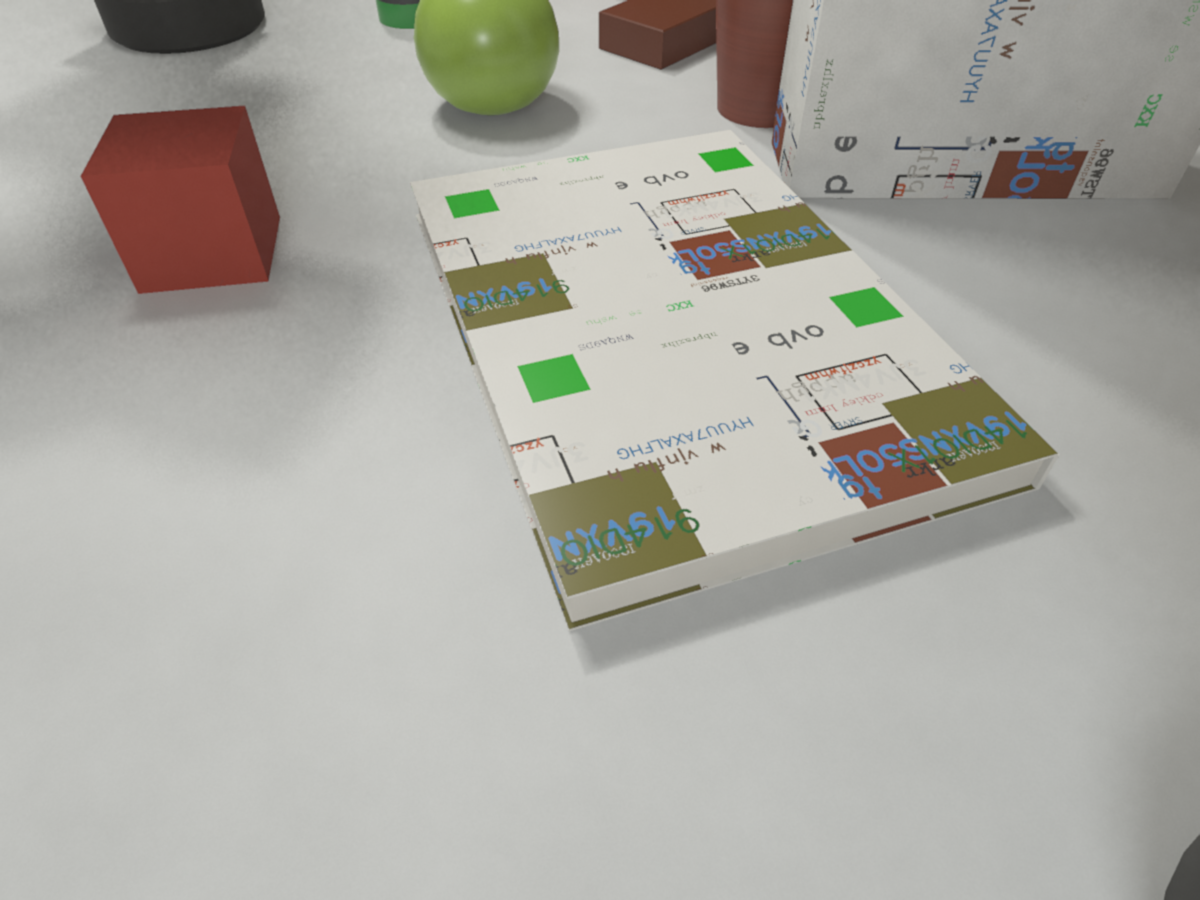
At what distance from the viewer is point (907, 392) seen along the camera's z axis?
0.897 feet

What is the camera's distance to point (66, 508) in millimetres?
261

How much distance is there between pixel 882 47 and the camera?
0.344m

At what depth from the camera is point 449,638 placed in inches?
9.00

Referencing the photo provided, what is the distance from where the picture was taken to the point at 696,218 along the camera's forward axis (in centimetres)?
35.0

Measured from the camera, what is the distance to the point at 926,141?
14.70 inches

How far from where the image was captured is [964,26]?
13.30 inches

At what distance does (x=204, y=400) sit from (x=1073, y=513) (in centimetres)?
29.8

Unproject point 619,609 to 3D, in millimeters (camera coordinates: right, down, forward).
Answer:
(6, 46, 234)

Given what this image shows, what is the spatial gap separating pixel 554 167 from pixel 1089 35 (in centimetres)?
23.2

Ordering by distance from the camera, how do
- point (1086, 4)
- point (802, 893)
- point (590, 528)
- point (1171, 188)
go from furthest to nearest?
point (1171, 188), point (1086, 4), point (590, 528), point (802, 893)

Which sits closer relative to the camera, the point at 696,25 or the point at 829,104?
the point at 829,104

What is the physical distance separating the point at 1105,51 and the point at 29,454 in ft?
1.459

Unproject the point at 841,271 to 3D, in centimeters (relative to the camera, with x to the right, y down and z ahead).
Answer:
(9.5, -7.0, 32.2)

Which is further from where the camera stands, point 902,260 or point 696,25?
point 696,25

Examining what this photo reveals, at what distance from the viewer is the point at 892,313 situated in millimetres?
304

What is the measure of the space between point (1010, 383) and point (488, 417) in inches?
7.55
